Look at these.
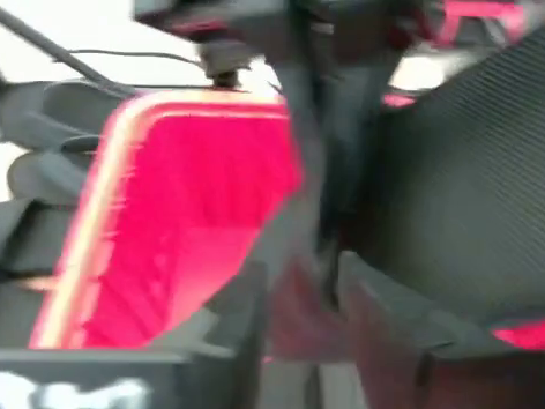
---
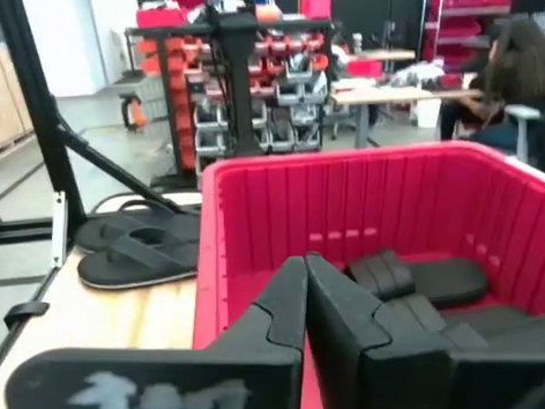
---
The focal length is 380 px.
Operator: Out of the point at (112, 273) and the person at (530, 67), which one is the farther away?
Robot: Farther: the person at (530, 67)
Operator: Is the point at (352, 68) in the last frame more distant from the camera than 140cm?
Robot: yes
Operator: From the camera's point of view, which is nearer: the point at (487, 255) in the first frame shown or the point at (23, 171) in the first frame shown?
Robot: The point at (487, 255) in the first frame shown is nearer the lens.
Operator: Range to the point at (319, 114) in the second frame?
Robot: About 246.3cm from the camera.
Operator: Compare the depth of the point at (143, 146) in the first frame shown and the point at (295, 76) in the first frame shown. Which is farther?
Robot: My answer is the point at (143, 146) in the first frame shown.
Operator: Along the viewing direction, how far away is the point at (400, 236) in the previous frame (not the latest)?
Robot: Estimated at 14.5cm.
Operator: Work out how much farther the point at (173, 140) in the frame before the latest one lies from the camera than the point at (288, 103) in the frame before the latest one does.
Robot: About 21.7cm further away.
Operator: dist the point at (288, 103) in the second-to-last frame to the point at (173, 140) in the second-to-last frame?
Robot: Best guess: 24.2cm.
